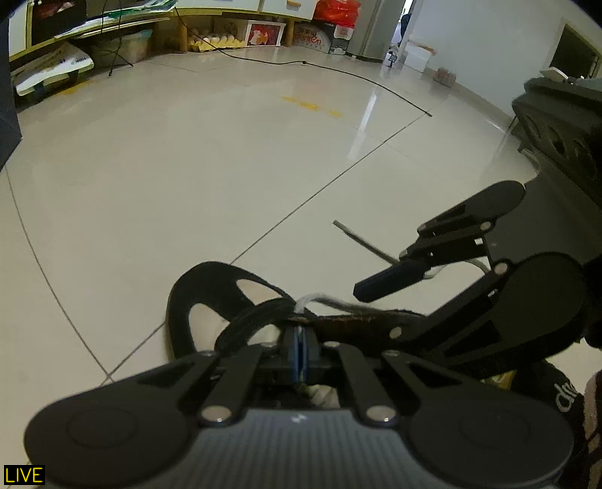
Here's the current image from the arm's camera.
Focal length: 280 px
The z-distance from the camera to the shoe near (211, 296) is 18.8 centimeters.
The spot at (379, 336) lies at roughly 13.4 centimeters from the camera.
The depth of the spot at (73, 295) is 18.8 centimeters.
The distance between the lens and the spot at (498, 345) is 8.1 centimeters.
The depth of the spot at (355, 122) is 56.2 centimeters.
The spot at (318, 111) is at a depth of 56.0 centimeters.
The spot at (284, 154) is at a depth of 39.5 centimeters.
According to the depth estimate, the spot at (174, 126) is 40.0 centimeters from the camera.
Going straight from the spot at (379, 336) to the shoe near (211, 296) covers 11.6 centimeters.
